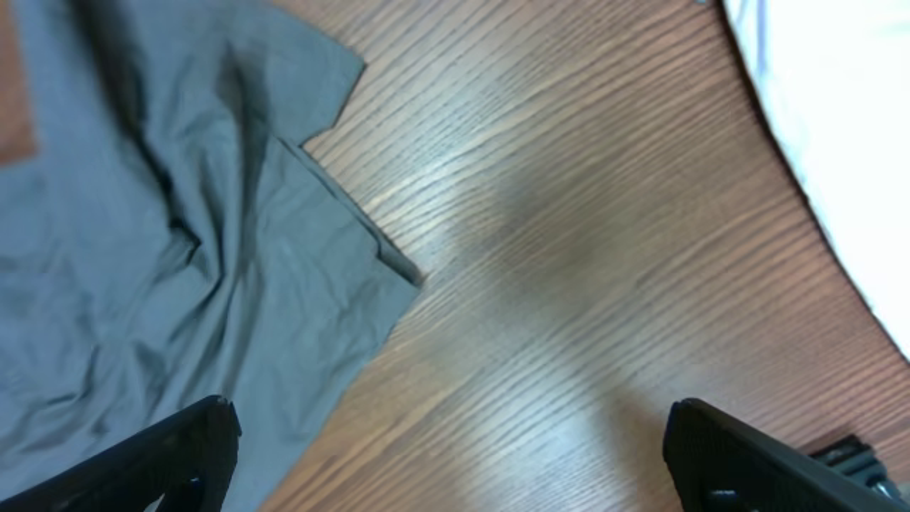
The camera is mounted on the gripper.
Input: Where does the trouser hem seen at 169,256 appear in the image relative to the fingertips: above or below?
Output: above
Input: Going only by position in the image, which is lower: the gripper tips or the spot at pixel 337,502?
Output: the spot at pixel 337,502
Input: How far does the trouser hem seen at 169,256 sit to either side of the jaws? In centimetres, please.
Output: 21.1 left
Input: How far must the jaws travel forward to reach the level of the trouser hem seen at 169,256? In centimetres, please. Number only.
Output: 23.6
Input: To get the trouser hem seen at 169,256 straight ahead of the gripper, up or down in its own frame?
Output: down
